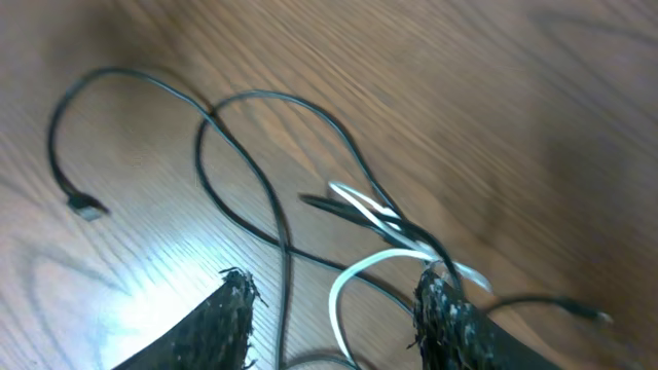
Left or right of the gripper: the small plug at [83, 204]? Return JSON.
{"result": "left"}
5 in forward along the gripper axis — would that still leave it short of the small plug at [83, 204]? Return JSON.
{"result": true}
